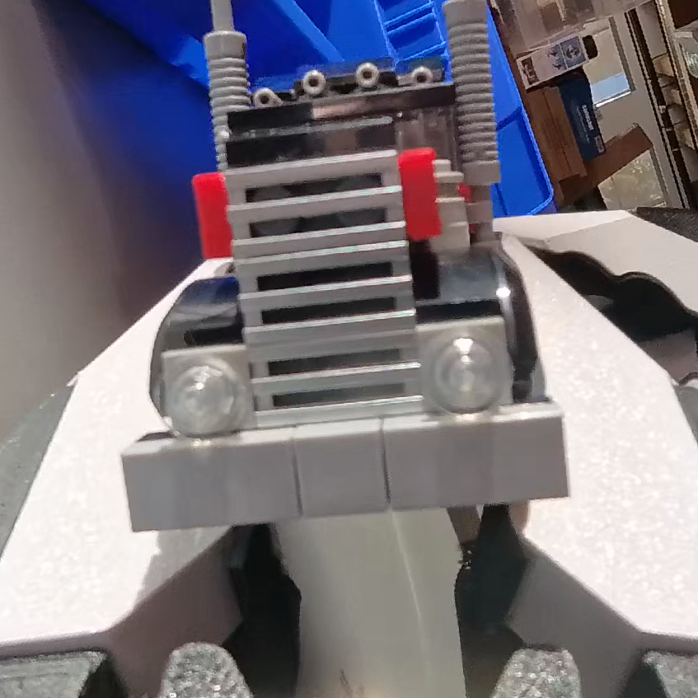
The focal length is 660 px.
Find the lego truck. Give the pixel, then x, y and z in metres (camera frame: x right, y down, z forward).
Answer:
[333, 318], at (-0.001, -0.003, 0.068)

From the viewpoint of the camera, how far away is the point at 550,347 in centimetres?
9.9

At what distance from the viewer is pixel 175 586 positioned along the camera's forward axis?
7.0 cm

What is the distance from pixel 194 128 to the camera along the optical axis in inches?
8.91

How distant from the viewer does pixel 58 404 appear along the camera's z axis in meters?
0.09

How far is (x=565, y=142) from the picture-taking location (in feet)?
5.13

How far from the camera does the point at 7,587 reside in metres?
0.07

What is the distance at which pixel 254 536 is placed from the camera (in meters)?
0.18

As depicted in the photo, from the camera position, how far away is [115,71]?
192 millimetres
